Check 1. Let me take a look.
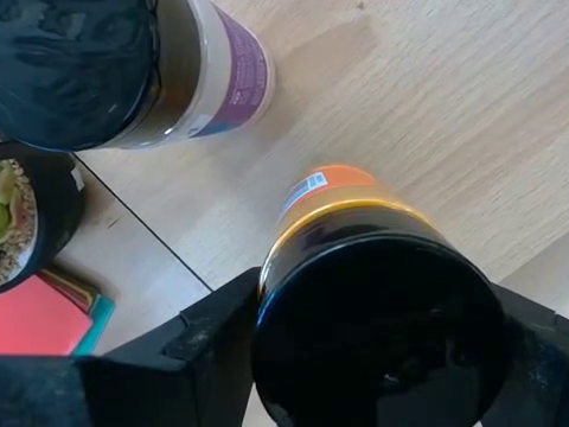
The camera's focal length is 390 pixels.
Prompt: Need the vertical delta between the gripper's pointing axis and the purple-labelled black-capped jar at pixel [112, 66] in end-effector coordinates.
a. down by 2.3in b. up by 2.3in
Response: b

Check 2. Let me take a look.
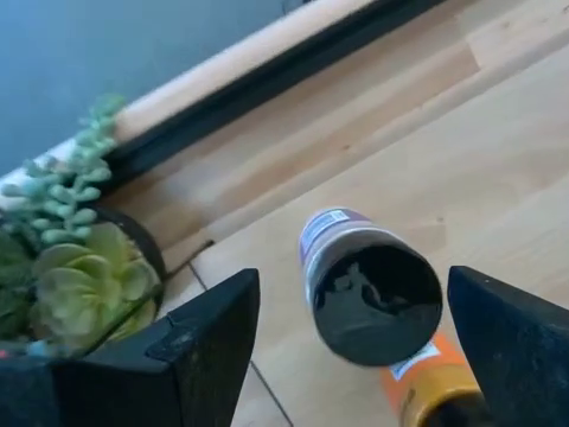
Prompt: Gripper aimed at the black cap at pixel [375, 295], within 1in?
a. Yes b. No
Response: a

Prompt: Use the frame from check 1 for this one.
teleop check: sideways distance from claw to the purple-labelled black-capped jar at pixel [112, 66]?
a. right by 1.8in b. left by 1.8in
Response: b

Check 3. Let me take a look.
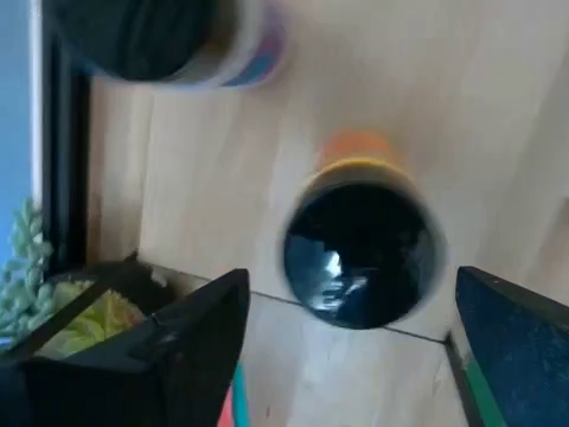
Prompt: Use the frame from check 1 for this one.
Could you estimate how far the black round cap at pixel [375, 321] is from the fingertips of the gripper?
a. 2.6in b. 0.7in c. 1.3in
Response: c

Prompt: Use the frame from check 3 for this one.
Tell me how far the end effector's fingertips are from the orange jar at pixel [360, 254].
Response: 0.4in

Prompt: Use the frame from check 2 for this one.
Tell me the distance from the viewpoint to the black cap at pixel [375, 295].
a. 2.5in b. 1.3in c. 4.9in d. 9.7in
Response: c

